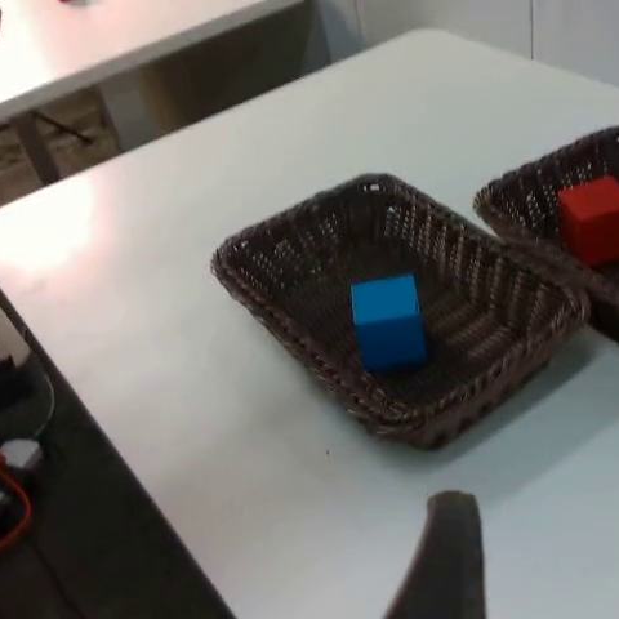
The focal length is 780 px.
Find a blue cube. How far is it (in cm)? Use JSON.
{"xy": [386, 303], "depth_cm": 58.8}
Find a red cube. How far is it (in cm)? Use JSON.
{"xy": [597, 212], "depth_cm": 63.4}
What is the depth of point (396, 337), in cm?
58.6
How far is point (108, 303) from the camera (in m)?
0.73
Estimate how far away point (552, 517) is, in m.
0.50
